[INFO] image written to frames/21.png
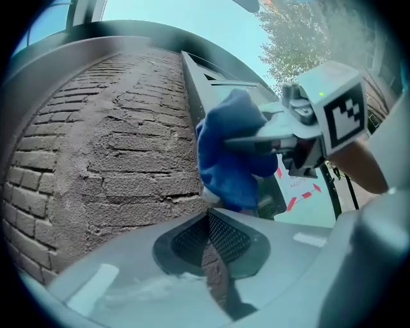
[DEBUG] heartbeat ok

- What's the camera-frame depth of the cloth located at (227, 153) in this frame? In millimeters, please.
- 140 mm
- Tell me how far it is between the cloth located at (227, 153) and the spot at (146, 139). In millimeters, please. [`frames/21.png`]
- 265 mm
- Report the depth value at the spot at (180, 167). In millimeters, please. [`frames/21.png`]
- 285 mm
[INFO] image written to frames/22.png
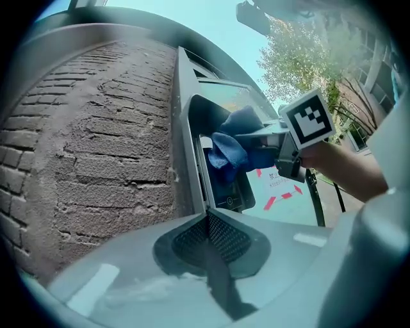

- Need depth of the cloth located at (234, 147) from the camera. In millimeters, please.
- 179 mm
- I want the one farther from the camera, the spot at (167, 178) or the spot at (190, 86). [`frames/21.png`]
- The spot at (190, 86)
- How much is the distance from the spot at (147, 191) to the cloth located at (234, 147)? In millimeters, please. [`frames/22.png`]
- 230 mm
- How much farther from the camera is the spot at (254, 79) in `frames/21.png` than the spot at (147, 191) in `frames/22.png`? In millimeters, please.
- 2122 mm
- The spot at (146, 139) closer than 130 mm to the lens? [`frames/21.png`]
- No
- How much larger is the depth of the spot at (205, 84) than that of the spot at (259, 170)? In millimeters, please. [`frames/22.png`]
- 404 mm
